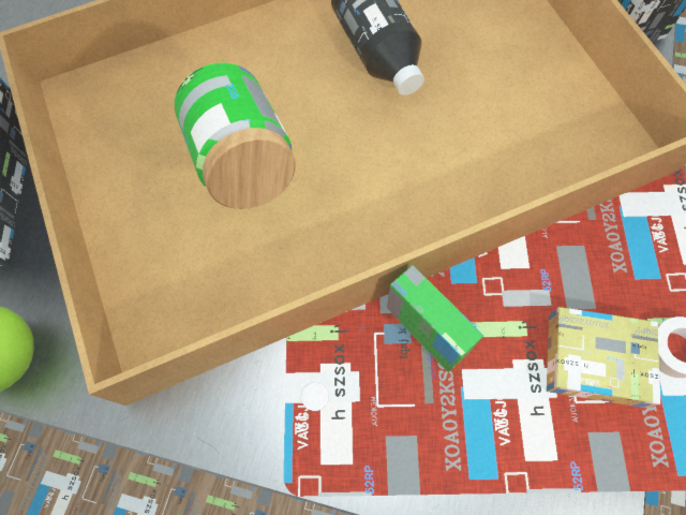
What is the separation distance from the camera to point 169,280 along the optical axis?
55.4cm

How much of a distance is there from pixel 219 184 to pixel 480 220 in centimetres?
26.6

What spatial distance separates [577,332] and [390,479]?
208mm

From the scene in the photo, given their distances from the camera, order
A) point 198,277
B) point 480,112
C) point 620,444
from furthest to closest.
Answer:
point 480,112, point 198,277, point 620,444

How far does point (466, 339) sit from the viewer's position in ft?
1.492

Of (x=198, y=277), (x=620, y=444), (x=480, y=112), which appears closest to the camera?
(x=620, y=444)

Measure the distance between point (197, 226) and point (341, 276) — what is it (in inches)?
6.18

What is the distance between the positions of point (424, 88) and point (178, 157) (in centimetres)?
28.3

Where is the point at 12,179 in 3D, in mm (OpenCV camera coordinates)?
(-343, -81, 583)

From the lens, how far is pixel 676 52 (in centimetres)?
157.3

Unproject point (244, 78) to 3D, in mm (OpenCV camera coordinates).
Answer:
(-86, -156, 491)

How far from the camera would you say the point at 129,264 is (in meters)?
0.561

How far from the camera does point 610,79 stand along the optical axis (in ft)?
2.046

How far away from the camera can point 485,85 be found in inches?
24.80

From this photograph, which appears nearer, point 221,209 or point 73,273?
point 73,273

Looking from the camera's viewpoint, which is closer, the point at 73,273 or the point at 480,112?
the point at 73,273

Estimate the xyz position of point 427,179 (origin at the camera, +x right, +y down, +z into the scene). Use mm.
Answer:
(88, -81, 588)

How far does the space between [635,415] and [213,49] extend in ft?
1.917

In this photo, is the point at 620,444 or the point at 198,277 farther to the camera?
the point at 198,277

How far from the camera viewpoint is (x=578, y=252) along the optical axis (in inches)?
21.93

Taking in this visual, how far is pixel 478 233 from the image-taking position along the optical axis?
1.617ft

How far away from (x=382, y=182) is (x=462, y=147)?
0.317 feet

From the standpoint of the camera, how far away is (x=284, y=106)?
0.626 metres
